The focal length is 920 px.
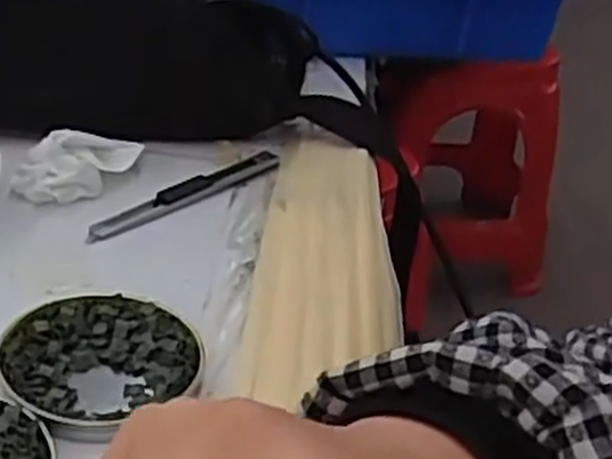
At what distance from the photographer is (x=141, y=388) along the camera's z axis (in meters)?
0.350

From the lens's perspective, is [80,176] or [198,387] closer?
[198,387]

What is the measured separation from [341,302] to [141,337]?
95 millimetres

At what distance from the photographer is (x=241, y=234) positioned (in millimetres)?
463

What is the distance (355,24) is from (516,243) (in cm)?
127.3

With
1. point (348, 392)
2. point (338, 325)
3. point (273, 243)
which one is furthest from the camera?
point (273, 243)

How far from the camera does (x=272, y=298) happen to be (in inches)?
16.08

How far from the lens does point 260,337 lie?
0.385 metres

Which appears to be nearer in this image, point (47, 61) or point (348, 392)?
point (348, 392)

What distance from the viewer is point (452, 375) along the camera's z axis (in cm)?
25.1

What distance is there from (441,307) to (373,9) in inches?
48.01

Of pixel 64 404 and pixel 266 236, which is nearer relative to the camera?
pixel 64 404

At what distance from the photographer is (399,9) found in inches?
26.67

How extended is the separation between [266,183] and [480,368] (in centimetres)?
28.0

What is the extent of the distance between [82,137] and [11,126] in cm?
8.0

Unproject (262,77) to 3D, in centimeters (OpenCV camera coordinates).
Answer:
(-2.7, -9.4, 56.3)

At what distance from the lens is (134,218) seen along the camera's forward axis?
46.2 cm

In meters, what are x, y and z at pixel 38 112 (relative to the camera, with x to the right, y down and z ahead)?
(-0.159, -0.069, 0.531)

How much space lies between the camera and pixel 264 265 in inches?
17.03

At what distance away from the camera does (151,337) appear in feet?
1.207

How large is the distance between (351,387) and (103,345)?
0.138 metres

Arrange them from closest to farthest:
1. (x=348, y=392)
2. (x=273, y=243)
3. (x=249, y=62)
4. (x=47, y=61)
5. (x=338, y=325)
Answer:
1. (x=348, y=392)
2. (x=338, y=325)
3. (x=273, y=243)
4. (x=47, y=61)
5. (x=249, y=62)

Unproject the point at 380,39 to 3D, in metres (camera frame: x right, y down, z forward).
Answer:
(0.055, -0.142, 0.688)
